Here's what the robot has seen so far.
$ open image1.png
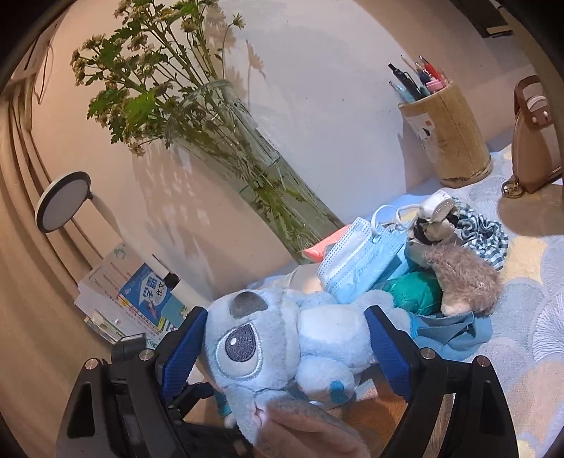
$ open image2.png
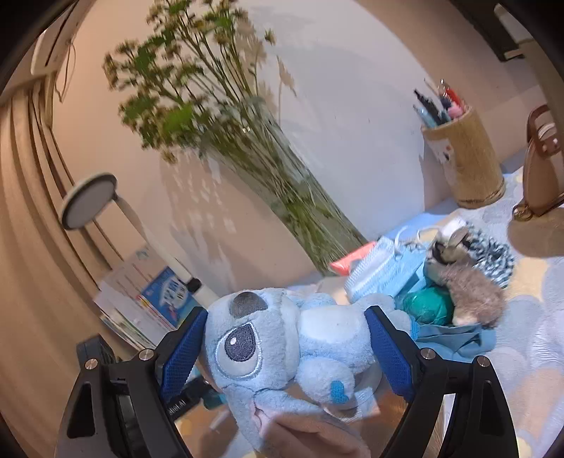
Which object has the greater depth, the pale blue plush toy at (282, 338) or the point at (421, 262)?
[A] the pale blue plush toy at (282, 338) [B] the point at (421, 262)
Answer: B
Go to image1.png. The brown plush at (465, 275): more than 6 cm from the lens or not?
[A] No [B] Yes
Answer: B
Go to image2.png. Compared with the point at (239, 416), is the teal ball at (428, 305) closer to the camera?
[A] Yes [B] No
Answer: B
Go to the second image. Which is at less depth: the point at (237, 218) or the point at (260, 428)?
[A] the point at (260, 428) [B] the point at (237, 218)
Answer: A
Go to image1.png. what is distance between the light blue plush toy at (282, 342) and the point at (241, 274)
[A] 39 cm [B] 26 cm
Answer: A
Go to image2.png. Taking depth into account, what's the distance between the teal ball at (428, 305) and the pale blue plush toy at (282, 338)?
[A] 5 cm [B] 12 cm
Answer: B
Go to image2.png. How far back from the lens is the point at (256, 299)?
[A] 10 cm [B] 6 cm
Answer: A
